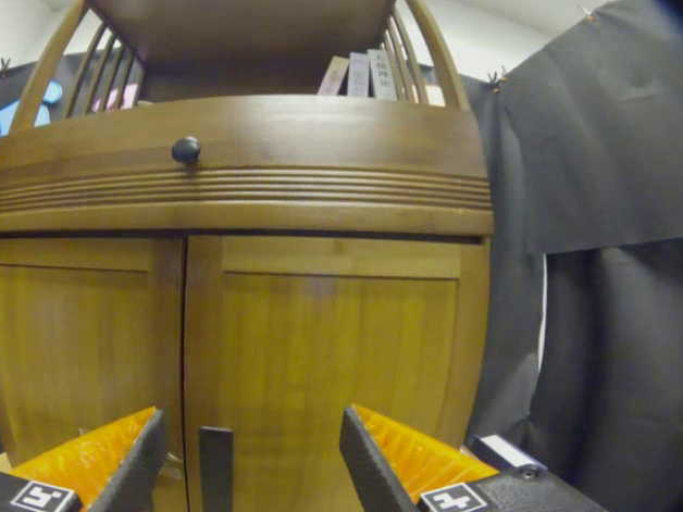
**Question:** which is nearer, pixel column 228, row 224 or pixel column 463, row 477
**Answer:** pixel column 463, row 477

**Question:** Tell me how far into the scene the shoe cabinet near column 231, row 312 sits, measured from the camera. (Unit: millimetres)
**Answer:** 267 mm

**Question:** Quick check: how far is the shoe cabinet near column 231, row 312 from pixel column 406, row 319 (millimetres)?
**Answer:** 144 mm

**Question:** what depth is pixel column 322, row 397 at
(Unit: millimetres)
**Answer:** 270 mm

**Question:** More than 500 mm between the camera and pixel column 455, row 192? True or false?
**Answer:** false

